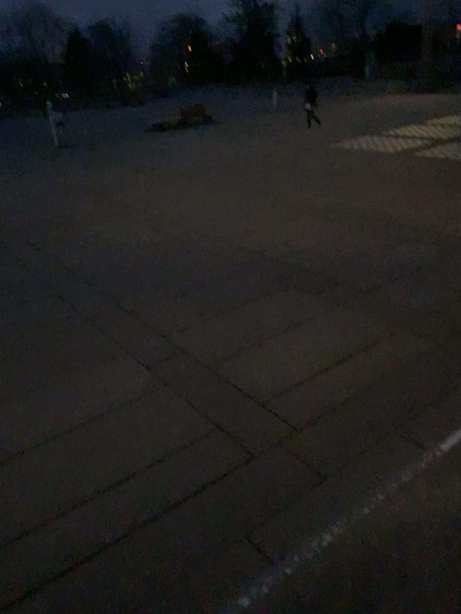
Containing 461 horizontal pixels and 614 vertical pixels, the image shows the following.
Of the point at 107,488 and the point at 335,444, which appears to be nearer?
the point at 107,488

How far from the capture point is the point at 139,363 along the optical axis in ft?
15.4

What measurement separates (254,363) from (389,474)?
1632 millimetres

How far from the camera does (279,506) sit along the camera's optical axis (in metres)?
3.12

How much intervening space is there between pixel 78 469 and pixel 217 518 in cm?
107

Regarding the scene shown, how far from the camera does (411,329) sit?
491cm

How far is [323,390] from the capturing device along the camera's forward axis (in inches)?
163

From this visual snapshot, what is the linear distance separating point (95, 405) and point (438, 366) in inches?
111

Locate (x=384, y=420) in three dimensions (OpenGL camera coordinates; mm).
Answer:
(1102, -811, -3749)

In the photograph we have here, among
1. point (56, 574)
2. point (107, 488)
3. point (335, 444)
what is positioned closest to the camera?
point (56, 574)

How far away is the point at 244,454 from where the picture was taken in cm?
357

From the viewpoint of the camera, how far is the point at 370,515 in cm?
282

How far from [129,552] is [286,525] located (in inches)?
34.8

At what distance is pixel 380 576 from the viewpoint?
92.8 inches

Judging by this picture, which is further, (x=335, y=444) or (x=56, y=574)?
(x=335, y=444)

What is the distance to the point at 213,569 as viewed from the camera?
2.75 metres

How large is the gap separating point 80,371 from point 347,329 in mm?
2481

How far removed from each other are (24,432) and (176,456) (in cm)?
125

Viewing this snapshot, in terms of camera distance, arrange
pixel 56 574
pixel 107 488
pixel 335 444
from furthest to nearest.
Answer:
pixel 335 444 > pixel 107 488 > pixel 56 574

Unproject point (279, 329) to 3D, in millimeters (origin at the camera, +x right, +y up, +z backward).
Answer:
(461, -215, -4946)

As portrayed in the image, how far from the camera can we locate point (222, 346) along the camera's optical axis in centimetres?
479

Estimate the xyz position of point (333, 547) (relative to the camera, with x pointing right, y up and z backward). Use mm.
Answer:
(514, -1206, -2637)
